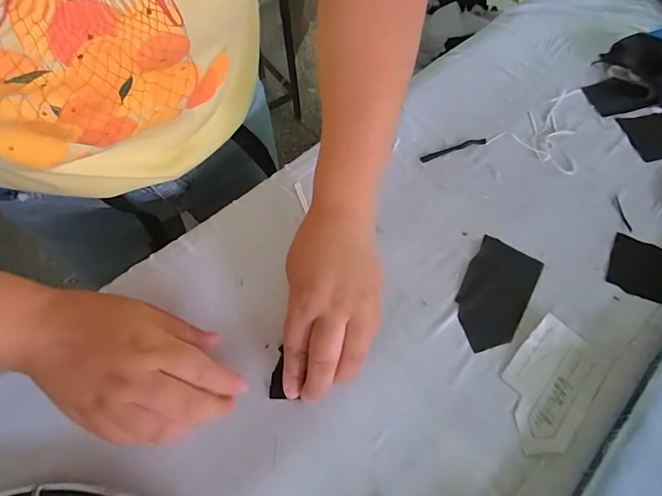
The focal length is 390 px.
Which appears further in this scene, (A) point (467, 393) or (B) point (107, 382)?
(A) point (467, 393)

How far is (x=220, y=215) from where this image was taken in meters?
0.367

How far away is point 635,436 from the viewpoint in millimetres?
275

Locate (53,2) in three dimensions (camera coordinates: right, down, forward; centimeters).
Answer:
(-11.7, -10.4, 15.6)

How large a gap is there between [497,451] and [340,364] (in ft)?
0.428

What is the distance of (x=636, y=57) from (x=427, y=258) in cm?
37.0

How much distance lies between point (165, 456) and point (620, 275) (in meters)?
0.392

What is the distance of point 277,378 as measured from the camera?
0.995ft

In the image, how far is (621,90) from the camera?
42.6 centimetres

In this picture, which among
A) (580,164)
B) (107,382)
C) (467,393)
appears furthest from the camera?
(580,164)

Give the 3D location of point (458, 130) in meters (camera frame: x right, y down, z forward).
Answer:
(0.139, -0.129, 0.414)

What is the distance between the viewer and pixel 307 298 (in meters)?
0.265

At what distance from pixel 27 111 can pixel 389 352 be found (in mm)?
280

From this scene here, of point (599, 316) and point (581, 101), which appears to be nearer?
point (599, 316)

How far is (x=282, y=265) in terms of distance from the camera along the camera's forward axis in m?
0.349

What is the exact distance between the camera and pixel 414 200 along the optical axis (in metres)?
0.372

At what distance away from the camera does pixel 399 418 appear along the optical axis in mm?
292

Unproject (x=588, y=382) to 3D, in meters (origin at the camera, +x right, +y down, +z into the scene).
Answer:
(0.197, 0.102, 0.303)

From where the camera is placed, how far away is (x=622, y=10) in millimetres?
505

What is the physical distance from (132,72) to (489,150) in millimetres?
336

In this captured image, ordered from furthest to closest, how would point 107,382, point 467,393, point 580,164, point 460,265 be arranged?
1. point 580,164
2. point 460,265
3. point 467,393
4. point 107,382

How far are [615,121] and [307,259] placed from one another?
38.4 cm

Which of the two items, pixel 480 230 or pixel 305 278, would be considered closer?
pixel 305 278
